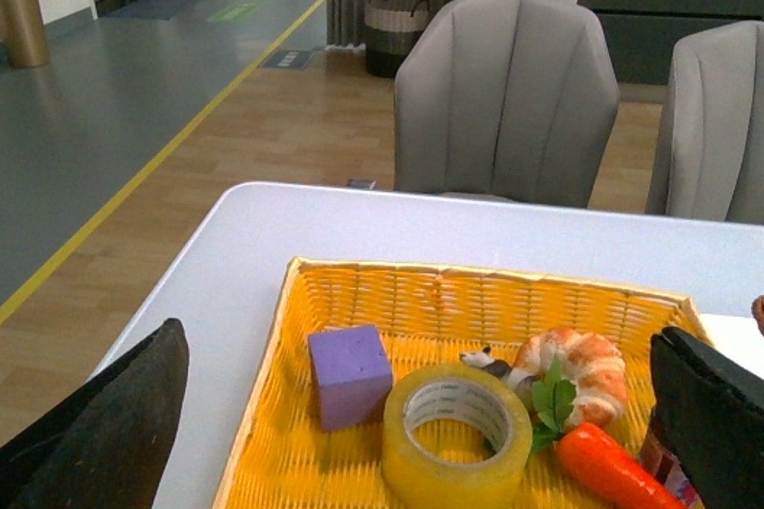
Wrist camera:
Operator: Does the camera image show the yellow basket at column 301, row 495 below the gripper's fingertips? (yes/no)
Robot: yes
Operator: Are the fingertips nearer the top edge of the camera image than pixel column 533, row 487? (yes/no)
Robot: yes
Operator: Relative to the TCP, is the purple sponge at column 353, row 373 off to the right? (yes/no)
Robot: no
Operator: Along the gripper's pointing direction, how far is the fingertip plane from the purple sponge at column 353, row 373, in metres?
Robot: 0.248 m
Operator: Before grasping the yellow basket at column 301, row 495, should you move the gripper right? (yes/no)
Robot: no
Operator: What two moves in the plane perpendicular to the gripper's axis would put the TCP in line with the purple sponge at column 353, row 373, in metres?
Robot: left: 0.014 m, down: 0.254 m
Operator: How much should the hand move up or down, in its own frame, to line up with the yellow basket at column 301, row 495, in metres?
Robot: down: 0.320 m
